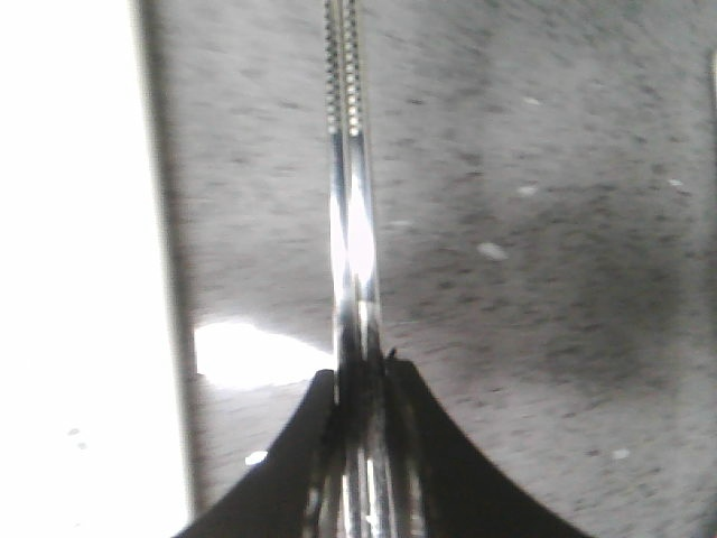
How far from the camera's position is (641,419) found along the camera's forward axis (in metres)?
0.18

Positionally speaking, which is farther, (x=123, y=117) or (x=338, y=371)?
(x=123, y=117)

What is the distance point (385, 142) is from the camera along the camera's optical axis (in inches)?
6.97

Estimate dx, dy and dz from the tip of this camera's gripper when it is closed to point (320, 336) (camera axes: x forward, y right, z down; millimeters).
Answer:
(68, -14, -5)

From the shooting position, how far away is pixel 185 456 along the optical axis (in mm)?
190

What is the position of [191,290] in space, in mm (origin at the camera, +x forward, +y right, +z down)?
(185, -55, 12)

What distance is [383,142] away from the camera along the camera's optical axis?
0.581 ft

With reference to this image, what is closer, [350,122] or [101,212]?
[350,122]

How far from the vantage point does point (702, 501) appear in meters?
0.18

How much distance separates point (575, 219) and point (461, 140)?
44 mm

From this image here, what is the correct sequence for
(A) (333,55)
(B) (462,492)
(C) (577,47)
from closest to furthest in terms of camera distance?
(B) (462,492), (A) (333,55), (C) (577,47)

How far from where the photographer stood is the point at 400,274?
0.594 ft

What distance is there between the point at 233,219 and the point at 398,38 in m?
0.08

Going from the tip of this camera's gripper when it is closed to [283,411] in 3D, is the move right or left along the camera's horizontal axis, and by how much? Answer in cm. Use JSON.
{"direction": "left", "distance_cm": 2.7}

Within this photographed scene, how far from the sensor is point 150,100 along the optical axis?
0.18 meters

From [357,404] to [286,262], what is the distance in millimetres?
81

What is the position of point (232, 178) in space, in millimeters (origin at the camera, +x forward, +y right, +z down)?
(181, -40, -25)

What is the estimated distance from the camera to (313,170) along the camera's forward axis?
0.588ft

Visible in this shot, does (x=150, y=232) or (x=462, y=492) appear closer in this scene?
(x=462, y=492)

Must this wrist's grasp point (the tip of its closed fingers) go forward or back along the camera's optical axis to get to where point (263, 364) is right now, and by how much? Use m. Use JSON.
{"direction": "forward", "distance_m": 0.070}

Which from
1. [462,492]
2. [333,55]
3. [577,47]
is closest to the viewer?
[462,492]

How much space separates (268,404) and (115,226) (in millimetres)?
78

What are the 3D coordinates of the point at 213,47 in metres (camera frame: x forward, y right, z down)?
(0.177, -0.045, -0.066)

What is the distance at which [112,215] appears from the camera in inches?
7.19

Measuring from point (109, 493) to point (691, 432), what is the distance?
0.642 ft

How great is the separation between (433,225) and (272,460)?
4.45 inches

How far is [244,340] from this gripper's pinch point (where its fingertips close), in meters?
0.08
